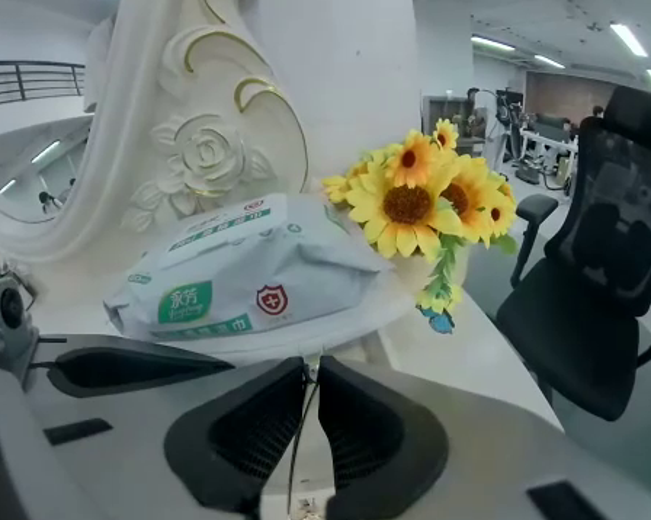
**Question:** What's the camera's distance to the wipes pack at (253, 273)? Reply in plain English.
**Answer:** The wipes pack at (253, 273) has a depth from the camera of 11.5cm.

**Question:** Could you estimate how far point (217, 270) is from the camera? Reply in plain English.
**Answer:** From where the picture was taken, point (217, 270) is about 11.2cm away.

**Question:** Work out how far point (294, 382) is from the camera's viewpoint. Reply in plain English.
**Answer:** The estimated depth of point (294, 382) from the camera is 9.4cm.

**Question:** Camera distance of point (323, 106)? Reply in plain English.
**Answer:** Measured from the camera, point (323, 106) is 19.9cm away.

**Question:** Checking: how far is point (323, 106) from the wipes pack at (253, 273)? Reply in plain English.
**Answer:** distance from point (323, 106) to the wipes pack at (253, 273) is roughly 19.0cm

**Question:** closer to camera: point (451, 283) or point (481, 148)? Reply in plain English.
**Answer:** Of point (451, 283) and point (481, 148), the camera is closer to point (451, 283).

**Question:** I need the actual distance from point (217, 270) to point (332, 169), not the on-screen one. Reply in plain English.
**Answer:** The estimated distance from point (332, 169) to point (217, 270) is 18.0cm.

**Question:** Say which is more distant from the camera: point (209, 118) or point (332, 169). Reply in plain English.
**Answer:** Of the pair point (209, 118) and point (332, 169), the one farther out is point (332, 169).

